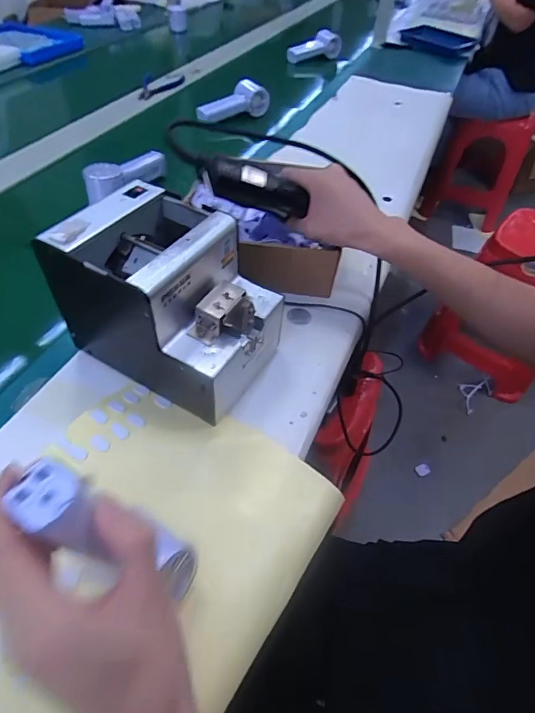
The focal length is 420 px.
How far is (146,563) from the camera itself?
0.208 m

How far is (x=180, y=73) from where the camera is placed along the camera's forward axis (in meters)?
1.069

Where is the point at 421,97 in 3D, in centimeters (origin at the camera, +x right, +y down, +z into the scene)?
(41.2, -69.3, 112.0)

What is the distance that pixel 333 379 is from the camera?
451 mm

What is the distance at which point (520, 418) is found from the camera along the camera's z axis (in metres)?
1.337

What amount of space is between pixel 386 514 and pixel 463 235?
1.596 metres

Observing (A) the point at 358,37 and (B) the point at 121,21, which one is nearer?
(B) the point at 121,21

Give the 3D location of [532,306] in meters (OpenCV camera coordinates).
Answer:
(0.266, -0.050, 0.419)

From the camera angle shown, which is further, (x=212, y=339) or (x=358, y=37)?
(x=358, y=37)

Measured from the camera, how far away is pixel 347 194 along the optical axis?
46.1 cm

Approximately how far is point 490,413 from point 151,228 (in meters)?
1.310

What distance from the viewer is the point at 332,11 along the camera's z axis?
6.398ft

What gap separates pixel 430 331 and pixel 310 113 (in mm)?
849

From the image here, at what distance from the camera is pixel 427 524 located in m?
1.158

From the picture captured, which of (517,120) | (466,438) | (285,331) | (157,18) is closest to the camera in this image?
(285,331)

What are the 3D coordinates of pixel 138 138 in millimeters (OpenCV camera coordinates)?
(-312, -528, 1013)

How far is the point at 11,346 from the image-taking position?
0.729m

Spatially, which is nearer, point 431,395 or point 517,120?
point 431,395

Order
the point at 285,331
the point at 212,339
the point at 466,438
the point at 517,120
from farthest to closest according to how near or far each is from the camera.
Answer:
1. the point at 517,120
2. the point at 466,438
3. the point at 285,331
4. the point at 212,339

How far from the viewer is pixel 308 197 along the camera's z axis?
456 mm

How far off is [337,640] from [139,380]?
31.2cm

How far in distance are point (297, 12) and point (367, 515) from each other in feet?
6.124

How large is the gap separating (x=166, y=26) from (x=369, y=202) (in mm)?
1572
